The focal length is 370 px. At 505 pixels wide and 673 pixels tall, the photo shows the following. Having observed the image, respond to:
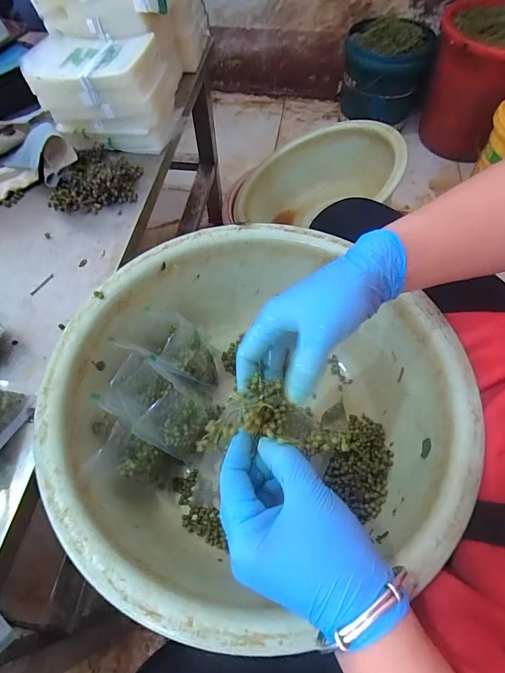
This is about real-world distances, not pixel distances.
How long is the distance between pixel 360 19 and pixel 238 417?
4.699 ft

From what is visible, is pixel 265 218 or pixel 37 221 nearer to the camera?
pixel 37 221

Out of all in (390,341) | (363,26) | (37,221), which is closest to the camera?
(390,341)

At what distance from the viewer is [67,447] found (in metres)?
0.315

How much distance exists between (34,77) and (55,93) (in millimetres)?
25

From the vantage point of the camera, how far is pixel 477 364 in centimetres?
35.9

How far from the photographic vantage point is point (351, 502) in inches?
14.66

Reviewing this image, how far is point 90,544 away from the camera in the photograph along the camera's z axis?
271 mm

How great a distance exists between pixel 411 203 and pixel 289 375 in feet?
3.444

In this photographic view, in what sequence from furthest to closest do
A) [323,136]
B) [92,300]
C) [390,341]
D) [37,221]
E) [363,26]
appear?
1. [363,26]
2. [323,136]
3. [37,221]
4. [390,341]
5. [92,300]

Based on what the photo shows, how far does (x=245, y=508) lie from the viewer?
0.733ft

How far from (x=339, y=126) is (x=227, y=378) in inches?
27.74

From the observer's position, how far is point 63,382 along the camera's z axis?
340mm

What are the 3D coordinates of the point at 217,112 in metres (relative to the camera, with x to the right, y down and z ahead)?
(-0.125, -0.804, 1.335)

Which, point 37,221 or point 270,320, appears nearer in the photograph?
point 270,320

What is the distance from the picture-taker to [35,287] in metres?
0.408

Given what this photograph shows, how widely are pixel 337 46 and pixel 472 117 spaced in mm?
544

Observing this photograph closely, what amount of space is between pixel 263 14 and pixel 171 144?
1050 mm

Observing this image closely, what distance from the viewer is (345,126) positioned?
2.817 ft

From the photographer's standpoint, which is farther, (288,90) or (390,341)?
(288,90)

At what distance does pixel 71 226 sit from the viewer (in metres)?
0.457

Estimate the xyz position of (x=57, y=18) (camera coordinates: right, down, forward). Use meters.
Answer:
(-0.258, -0.422, 0.493)

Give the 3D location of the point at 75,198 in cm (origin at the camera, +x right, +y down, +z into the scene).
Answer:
(-22.3, -17.4, 46.8)
